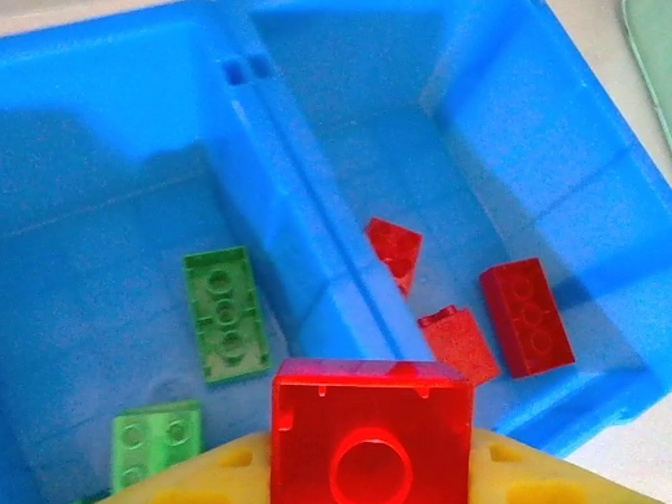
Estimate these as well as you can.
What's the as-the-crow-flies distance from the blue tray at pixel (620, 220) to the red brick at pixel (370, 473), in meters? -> ~0.216m
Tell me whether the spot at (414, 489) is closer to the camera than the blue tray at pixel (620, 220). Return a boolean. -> True
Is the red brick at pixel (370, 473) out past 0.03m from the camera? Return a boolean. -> True
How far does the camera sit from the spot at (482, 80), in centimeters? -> ~28.3cm
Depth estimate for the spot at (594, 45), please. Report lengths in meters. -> ~0.401m
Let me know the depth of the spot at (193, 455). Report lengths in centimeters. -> ~19.9cm
